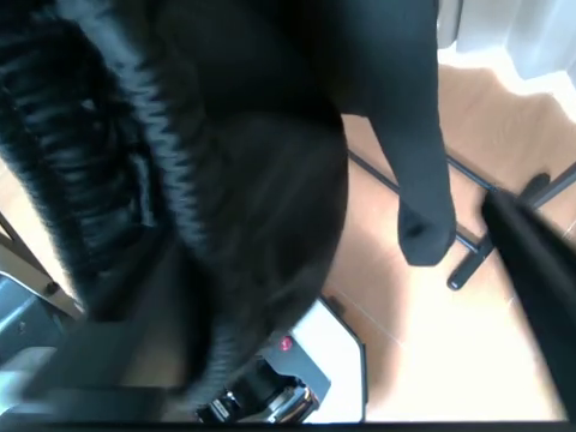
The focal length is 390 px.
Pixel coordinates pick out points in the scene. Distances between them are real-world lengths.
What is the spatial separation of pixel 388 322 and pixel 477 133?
0.613m

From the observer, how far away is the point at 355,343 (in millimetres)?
852

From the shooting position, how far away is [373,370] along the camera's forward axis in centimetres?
106.7

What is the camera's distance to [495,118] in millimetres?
1113

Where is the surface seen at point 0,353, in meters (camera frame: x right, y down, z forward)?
(-0.248, 0.119, 0.357)

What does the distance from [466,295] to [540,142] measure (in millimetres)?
493

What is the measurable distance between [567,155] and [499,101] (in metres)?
0.245

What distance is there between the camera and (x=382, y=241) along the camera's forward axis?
1138mm

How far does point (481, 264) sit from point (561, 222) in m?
0.238

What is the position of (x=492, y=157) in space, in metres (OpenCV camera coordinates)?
(0.597, -0.170, 1.091)

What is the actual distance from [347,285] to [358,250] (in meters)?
0.108

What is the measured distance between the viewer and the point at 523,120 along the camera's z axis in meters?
1.088

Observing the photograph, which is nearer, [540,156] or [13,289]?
[13,289]

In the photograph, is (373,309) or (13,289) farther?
(373,309)

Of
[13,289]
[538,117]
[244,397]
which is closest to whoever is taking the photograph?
[13,289]

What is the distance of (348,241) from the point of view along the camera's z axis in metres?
1.160

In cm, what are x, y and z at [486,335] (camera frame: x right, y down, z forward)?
(53.3, 32.0, 100.4)

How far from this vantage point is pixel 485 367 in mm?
989

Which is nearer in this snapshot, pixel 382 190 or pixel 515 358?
pixel 515 358

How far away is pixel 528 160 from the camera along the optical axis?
106.1cm

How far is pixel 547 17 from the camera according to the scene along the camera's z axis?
841 millimetres

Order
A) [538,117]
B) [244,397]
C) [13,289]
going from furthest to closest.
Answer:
1. [538,117]
2. [244,397]
3. [13,289]

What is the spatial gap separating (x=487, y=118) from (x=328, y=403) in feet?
2.986
